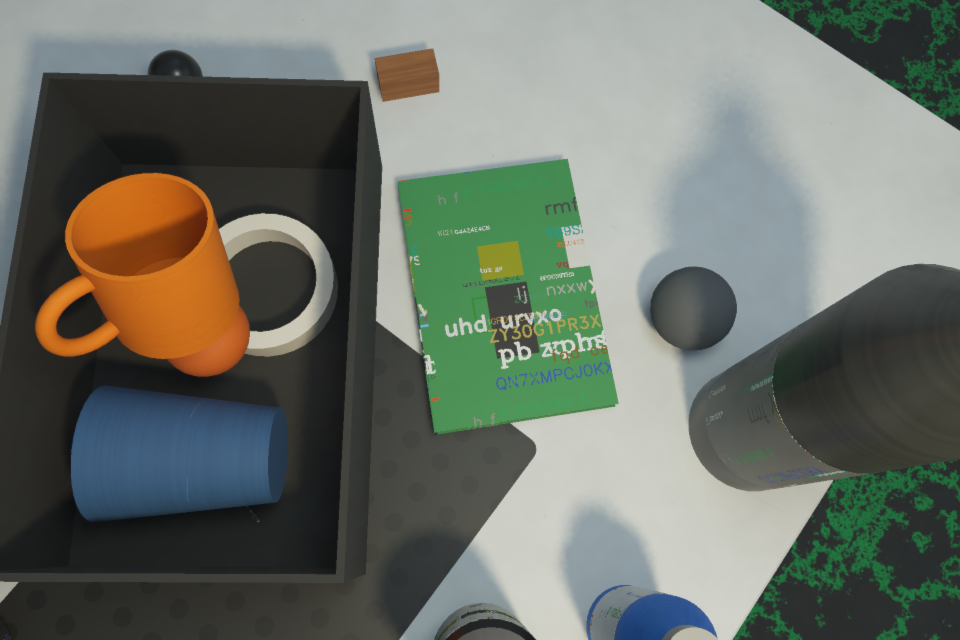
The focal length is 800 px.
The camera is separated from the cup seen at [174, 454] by forty-eight centimetres.
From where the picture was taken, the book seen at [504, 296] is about fifty-eight centimetres away.
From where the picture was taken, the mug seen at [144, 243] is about fifty centimetres away.
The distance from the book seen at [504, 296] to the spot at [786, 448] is twenty-three centimetres.
